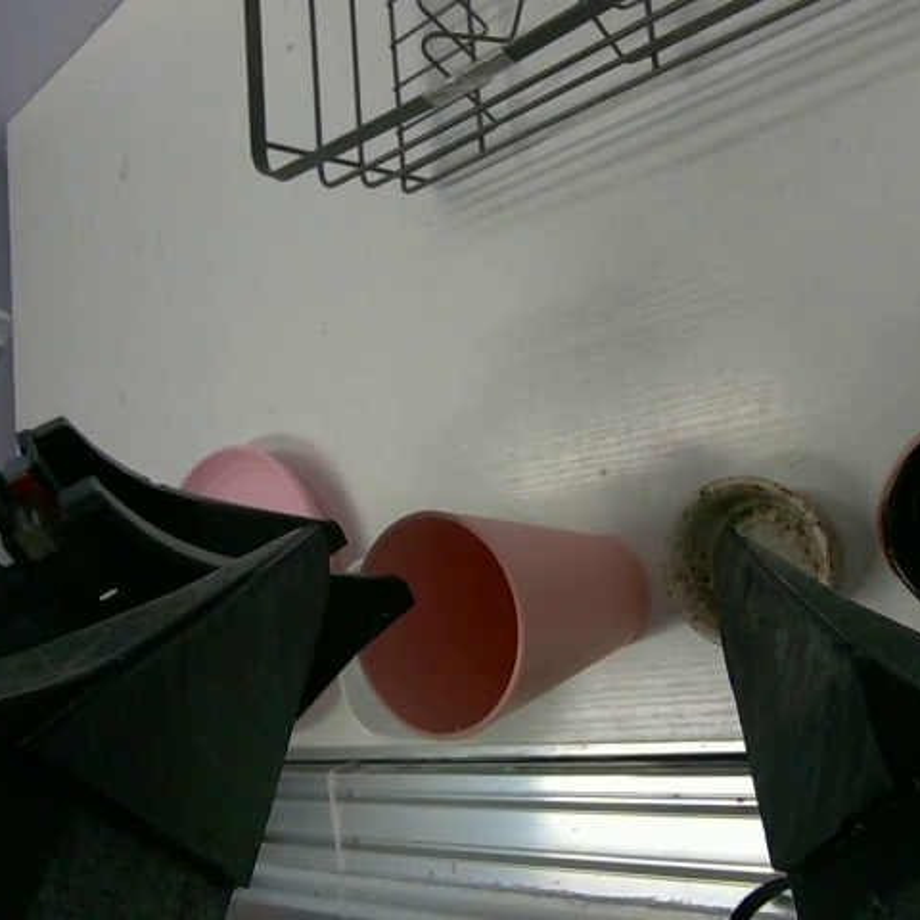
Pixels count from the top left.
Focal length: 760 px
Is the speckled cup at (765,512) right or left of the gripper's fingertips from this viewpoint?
right
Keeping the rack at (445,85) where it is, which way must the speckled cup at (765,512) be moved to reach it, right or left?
left
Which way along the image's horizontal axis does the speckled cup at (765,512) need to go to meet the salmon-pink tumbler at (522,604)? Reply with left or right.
left
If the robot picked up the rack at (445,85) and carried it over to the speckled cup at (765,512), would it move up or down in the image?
down
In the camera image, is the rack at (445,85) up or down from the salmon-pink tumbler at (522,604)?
up
